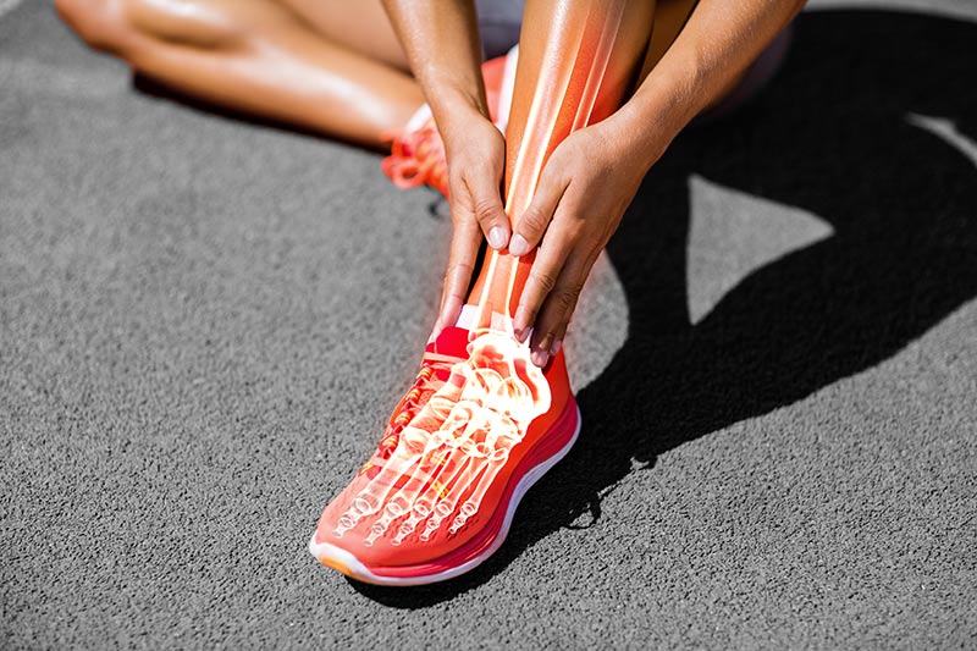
(1) Before I do anything, I need to know how wide the running shoe at [451, 462] is. (in centimetres) Round it. Answer in JSON.
Solution: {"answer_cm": 12}
(2) Along the viewing direction, how far away is the running shoe at [451, 462] (centimetres)? Round it. Answer in JSON.
Solution: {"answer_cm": 100}
(3) How far back from the lens is the shoe outsole at [446, 574] (centimetres)? Round it. Answer in JSON.
Solution: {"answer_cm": 99}
